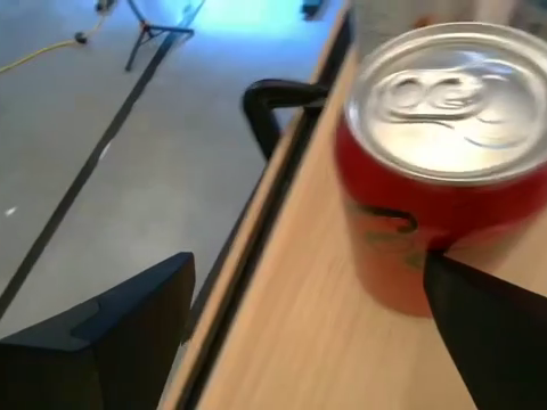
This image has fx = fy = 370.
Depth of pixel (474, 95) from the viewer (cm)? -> 9.7
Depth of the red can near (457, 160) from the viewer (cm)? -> 9.0
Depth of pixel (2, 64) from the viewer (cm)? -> 215.7
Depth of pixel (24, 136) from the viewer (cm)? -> 177.1
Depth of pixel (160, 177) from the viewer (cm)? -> 144.3
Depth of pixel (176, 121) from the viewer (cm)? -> 157.7
